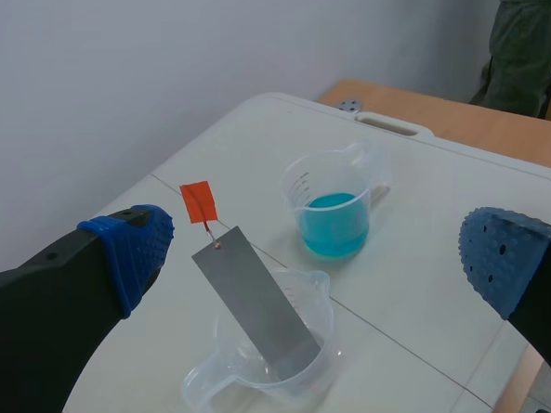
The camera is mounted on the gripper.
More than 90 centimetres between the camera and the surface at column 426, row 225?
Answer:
no
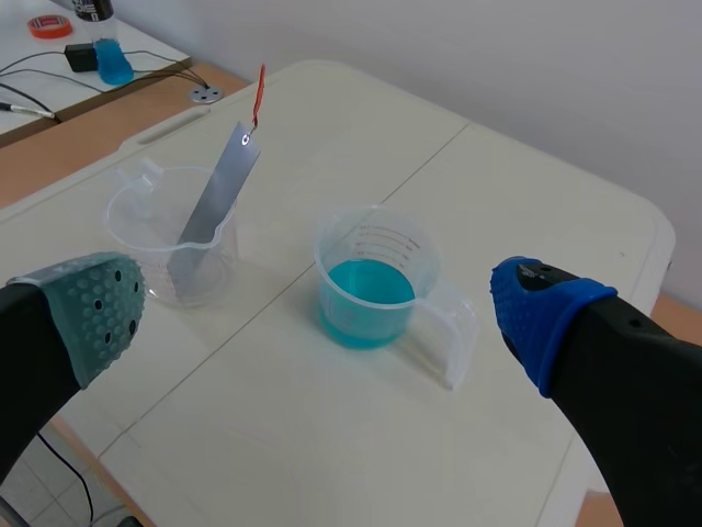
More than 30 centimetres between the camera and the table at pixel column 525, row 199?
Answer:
yes
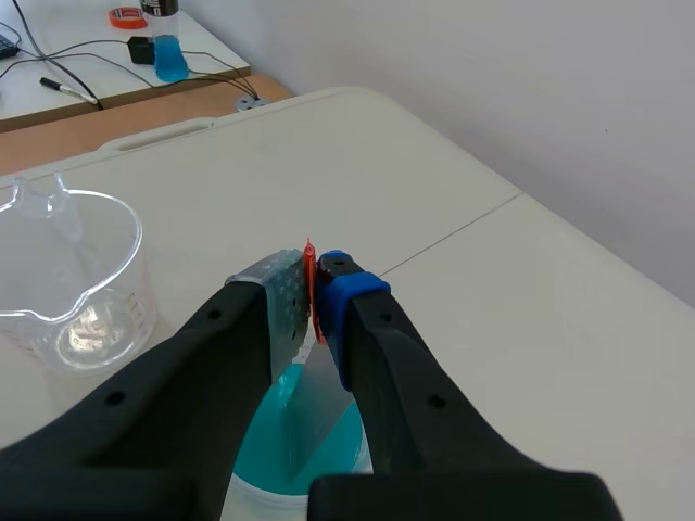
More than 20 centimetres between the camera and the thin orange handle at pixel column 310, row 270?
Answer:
no
